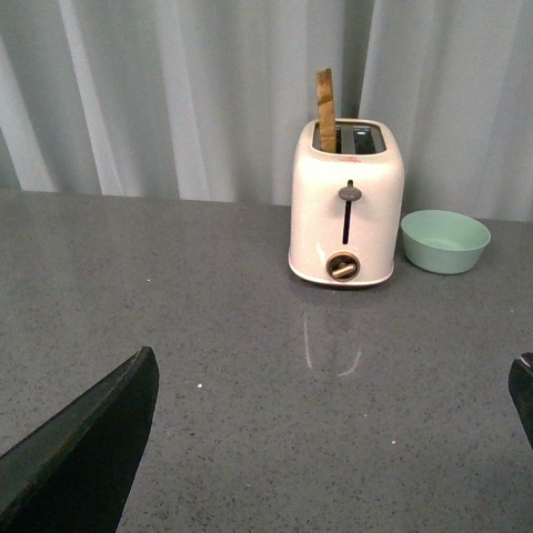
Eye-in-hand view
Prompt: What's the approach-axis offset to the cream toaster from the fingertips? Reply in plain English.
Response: Close to 36.5 cm.

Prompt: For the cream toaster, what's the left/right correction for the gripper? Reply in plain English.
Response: My estimate is 5.1 cm to the right.

